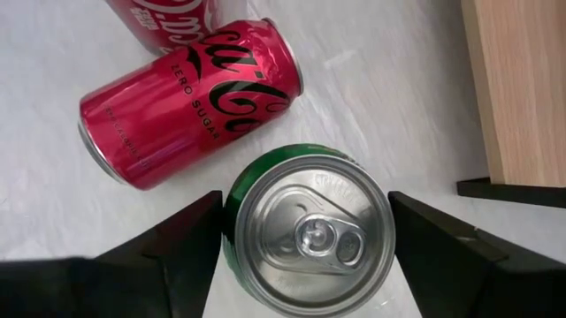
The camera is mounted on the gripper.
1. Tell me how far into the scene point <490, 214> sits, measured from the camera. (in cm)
Around 23.1 cm.
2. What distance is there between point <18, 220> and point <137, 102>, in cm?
Around 14.2 cm.
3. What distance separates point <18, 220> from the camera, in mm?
Around 199 mm.
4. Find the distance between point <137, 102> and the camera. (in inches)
Around 5.8 in.
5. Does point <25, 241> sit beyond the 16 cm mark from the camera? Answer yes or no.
Yes.
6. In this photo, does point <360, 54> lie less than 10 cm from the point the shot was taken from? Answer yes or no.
No.
